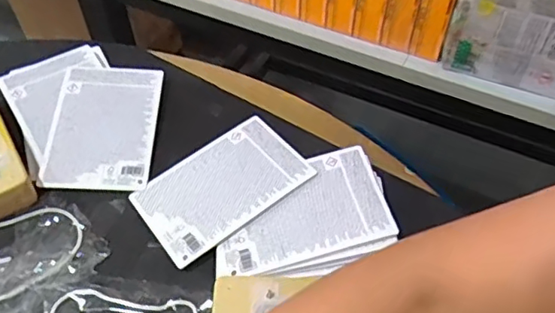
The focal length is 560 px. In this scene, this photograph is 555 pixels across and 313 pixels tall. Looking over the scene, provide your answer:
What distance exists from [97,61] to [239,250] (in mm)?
321

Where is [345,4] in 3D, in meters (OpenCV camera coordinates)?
(0.087, -0.195, 0.717)

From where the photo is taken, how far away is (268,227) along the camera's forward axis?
54.4 centimetres

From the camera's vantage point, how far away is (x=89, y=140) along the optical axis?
24.49 inches

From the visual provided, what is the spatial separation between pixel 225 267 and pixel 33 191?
0.221 meters

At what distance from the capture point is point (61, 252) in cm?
55.2

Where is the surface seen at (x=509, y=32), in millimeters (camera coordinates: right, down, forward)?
(262, -140, 632)

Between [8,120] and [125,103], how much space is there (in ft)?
0.437

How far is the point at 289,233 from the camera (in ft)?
1.753

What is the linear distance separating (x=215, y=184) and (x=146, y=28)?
3.689 ft

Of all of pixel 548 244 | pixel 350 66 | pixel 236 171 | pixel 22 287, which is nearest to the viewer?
pixel 548 244

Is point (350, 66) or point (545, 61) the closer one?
point (545, 61)

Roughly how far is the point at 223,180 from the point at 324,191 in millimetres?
106

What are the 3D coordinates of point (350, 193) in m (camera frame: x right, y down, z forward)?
(0.073, 0.037, 0.554)

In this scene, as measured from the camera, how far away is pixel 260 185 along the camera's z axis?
57.3cm

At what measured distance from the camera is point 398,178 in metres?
0.618

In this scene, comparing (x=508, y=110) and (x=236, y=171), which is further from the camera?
(x=508, y=110)

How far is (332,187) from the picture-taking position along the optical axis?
0.564 metres

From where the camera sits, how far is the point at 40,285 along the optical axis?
1.732ft

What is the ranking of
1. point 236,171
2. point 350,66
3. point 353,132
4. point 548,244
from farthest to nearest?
1. point 350,66
2. point 353,132
3. point 236,171
4. point 548,244

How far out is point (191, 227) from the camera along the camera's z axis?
21.86 inches

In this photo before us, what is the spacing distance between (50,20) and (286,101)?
3.942ft

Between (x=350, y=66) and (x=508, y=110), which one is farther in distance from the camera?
(x=350, y=66)
